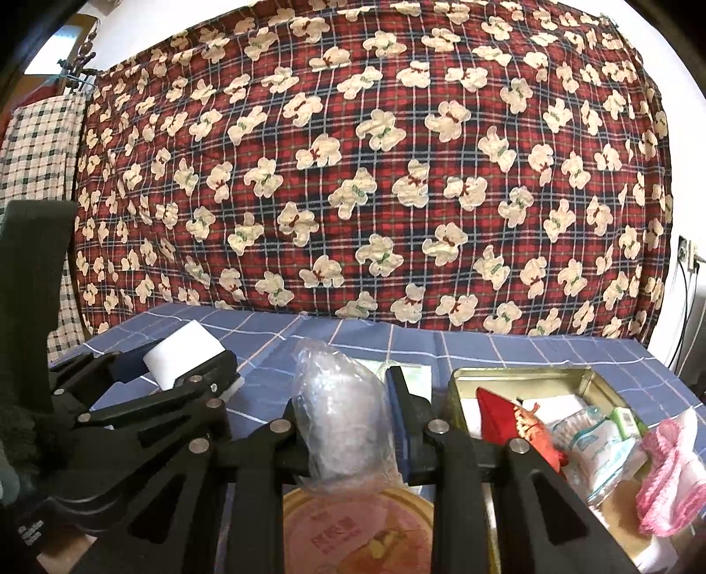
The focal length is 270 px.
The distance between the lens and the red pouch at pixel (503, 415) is 13.5 cm.
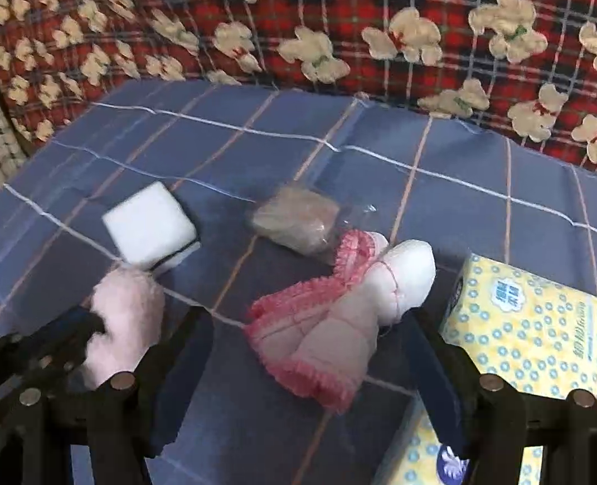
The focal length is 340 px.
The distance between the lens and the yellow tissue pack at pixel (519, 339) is 12.9 cm.
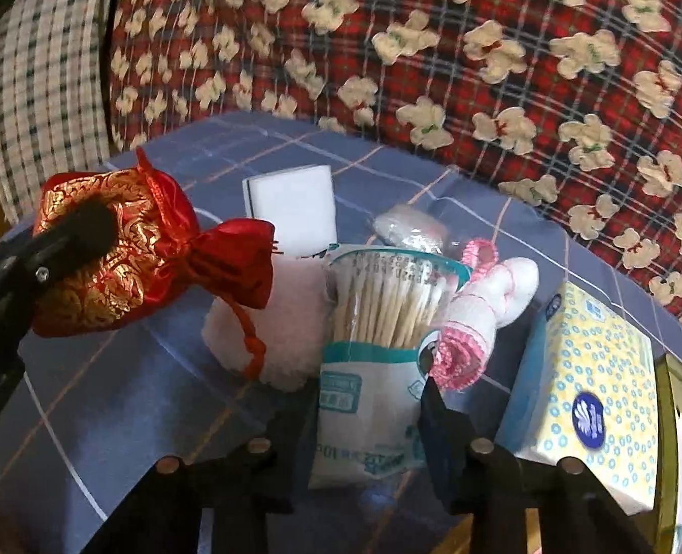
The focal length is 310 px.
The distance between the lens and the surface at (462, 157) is 35.3 cm.
